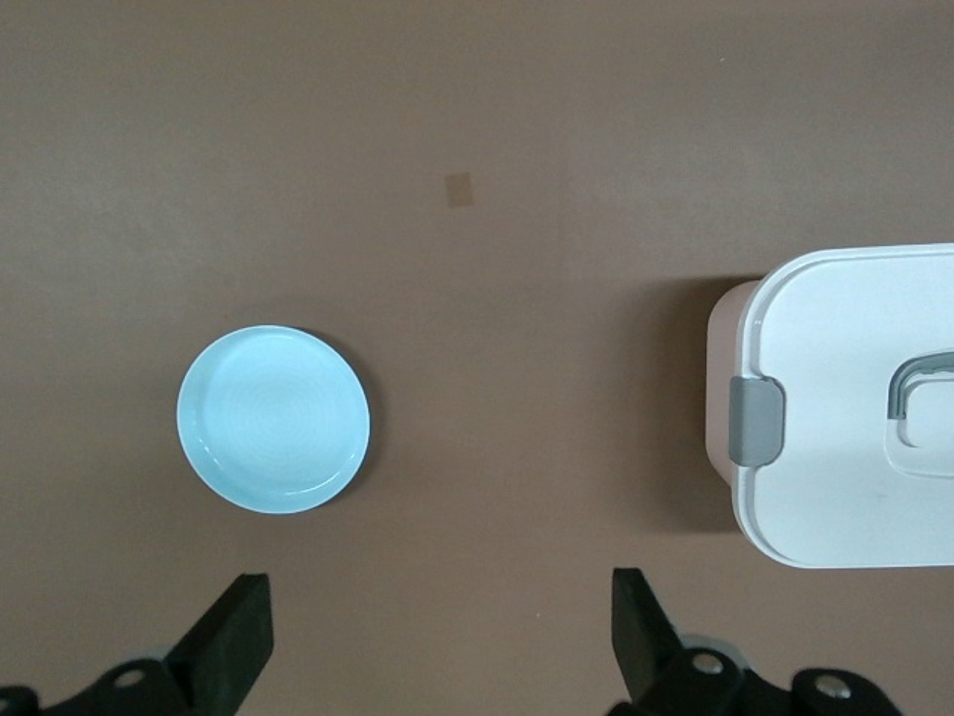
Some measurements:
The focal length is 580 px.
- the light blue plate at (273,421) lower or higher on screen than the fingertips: higher
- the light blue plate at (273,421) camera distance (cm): 56.8
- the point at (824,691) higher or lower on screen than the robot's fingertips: lower
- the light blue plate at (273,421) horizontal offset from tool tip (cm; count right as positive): -19.5
